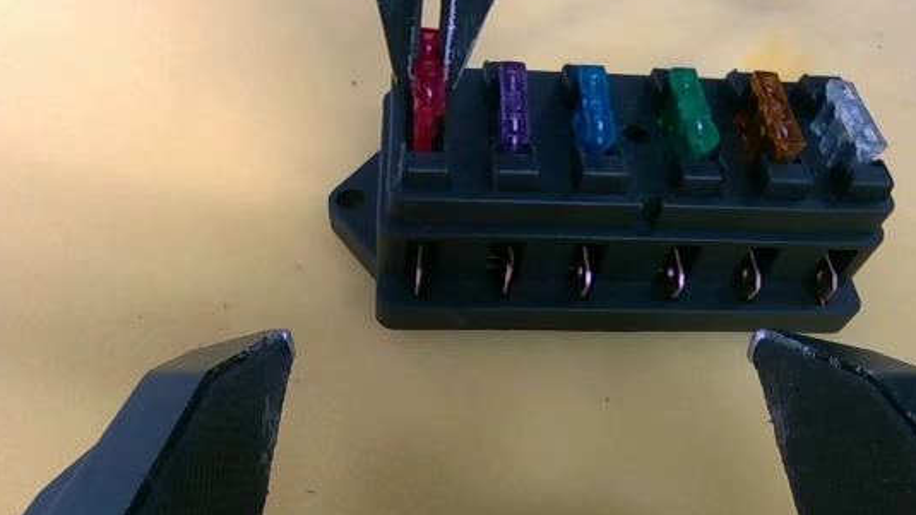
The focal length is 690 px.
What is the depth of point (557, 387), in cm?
13.6
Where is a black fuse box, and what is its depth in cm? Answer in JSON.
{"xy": [630, 216], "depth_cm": 13.1}
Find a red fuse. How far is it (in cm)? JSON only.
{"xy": [427, 77], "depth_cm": 12.3}
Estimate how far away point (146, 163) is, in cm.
16.2
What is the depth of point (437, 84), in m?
0.127
